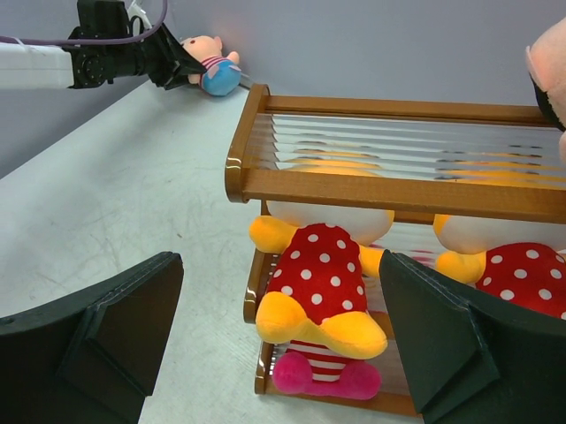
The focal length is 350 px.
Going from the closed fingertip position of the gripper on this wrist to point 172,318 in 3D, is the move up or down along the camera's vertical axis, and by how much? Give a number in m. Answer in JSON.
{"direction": "down", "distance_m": 0.026}

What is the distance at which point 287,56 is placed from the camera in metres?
0.69

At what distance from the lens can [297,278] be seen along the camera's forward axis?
0.26 m

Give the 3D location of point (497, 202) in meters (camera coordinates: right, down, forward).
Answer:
(0.131, -0.005, 0.209)

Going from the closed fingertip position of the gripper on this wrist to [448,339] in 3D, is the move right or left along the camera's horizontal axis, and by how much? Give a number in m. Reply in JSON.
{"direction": "right", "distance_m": 0.046}

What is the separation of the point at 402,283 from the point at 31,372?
0.11 m

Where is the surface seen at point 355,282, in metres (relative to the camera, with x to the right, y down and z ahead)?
(0.058, 0.056, 0.273)

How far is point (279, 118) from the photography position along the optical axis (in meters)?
0.27

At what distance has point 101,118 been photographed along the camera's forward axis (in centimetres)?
75.6

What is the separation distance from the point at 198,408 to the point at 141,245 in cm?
26.4

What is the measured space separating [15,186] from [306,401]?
647 millimetres

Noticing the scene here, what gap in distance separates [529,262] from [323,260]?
155 mm

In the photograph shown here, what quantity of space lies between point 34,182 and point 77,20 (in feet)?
1.07

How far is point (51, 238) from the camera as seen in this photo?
1.892 feet

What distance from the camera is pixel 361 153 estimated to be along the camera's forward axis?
25.5 centimetres

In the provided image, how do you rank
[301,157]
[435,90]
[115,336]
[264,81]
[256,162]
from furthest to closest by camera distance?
[264,81]
[435,90]
[301,157]
[256,162]
[115,336]

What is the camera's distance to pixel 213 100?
30.07 inches

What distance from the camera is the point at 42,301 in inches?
20.12

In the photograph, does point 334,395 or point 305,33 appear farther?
point 305,33

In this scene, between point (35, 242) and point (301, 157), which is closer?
point (301, 157)

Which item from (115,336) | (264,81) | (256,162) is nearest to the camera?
(115,336)

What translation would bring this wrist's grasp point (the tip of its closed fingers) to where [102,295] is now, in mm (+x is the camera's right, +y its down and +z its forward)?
(-46, 4, -56)

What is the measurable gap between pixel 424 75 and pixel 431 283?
53.0cm

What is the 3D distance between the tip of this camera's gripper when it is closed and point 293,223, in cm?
14.9

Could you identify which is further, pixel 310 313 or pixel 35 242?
pixel 35 242

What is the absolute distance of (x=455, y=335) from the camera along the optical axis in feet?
0.28

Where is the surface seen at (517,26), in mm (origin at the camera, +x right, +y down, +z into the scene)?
(290, -226, 422)
